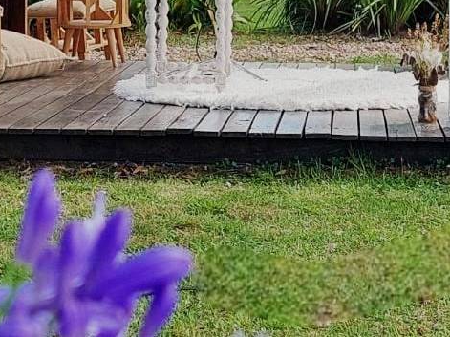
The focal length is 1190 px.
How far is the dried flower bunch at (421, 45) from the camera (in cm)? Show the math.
Endpoints: (434, 15), (434, 84)
Physical size ≈ 23.7 cm
Size in pixels = 84 − 15 = 69 px
Depth = focal length × physical size ÷ size in pixels = 1190 × 23.7 ÷ 69 = 408.7 cm
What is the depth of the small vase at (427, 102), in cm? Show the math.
Endpoints: (427, 86), (427, 124)
Physical size ≈ 13.1 cm
Size in pixels = 124 − 86 = 38 px
Depth = focal length × physical size ÷ size in pixels = 1190 × 13.1 ÷ 38 = 410.2 cm
